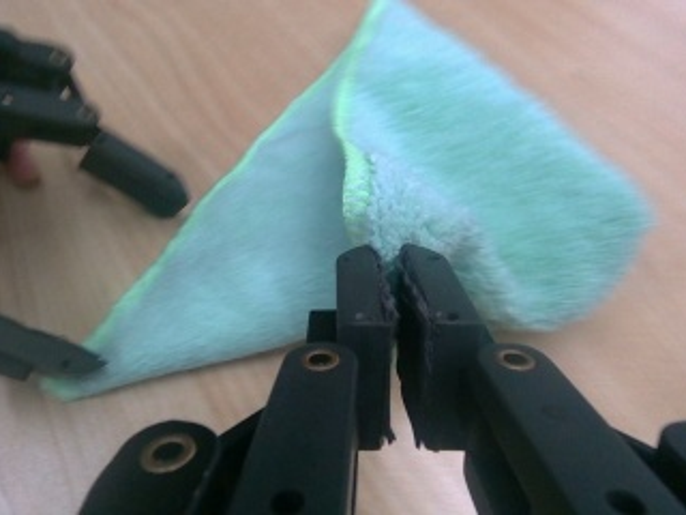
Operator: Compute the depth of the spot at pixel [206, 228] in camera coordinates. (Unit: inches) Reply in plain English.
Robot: The camera is 7 inches from the spot at pixel [206, 228].
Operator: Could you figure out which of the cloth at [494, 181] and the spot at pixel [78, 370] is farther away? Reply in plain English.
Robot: My answer is the cloth at [494, 181].
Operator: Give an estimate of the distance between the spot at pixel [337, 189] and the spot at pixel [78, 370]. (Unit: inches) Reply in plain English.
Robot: Looks like 4 inches.
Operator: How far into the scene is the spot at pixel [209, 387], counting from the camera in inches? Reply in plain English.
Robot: Around 6 inches.
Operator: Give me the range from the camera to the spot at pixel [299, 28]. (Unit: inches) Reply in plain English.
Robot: Roughly 10 inches from the viewpoint.
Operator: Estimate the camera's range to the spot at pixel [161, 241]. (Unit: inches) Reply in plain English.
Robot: Approximately 8 inches.
